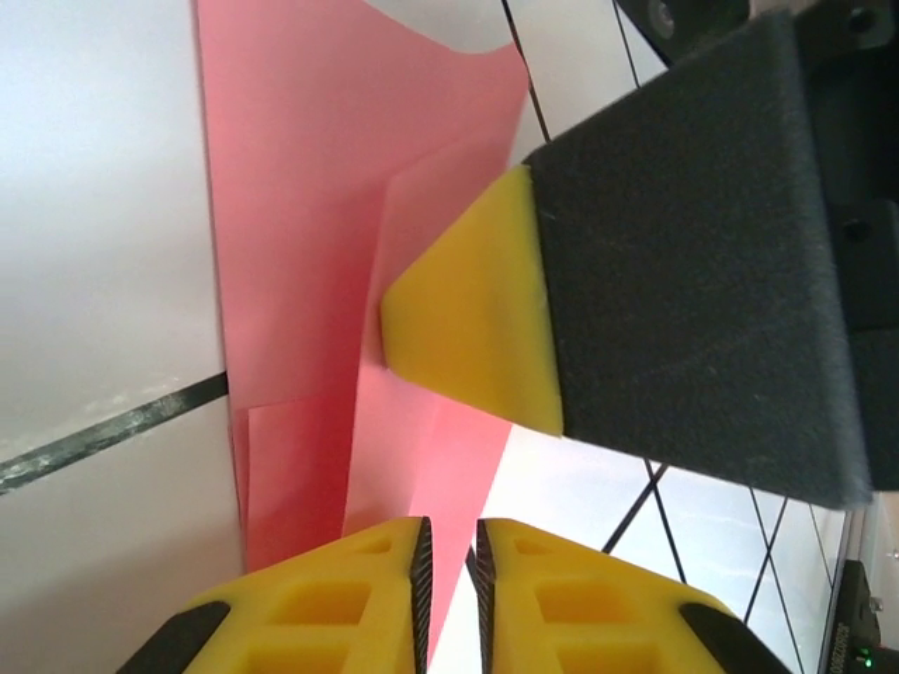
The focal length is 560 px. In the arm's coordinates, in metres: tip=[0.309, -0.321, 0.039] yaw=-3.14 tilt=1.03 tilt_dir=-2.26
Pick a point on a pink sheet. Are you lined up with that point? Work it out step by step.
Pink sheet: pixel (357, 134)
Going straight down, the gripper lands at: (349, 532)
Gap right in the picture ~ -0.005 m
Gap up in the picture ~ 0.090 m
Picture right, in the arm's axes = (cos(yaw), sin(yaw)) = (cos(-3.14), sin(-3.14)) = (-1.000, -0.002)
Picture up, in the arm's axes = (-sin(yaw), cos(yaw)) = (0.002, -1.000)
Move = gap right * picture right + gap up * picture up = -0.005 * (-1.000, -0.002) + 0.090 * (0.002, -1.000) = (0.005, -0.090) m
Goal = tip + move = (0.309, -0.321) + (0.005, -0.090) = (0.314, -0.411) m
Distance to move = sqrt(0.005**2 + (-0.090)**2) = 0.090 m
Lined up (within 0.02 m)? 0.090 >= 0.02, so no
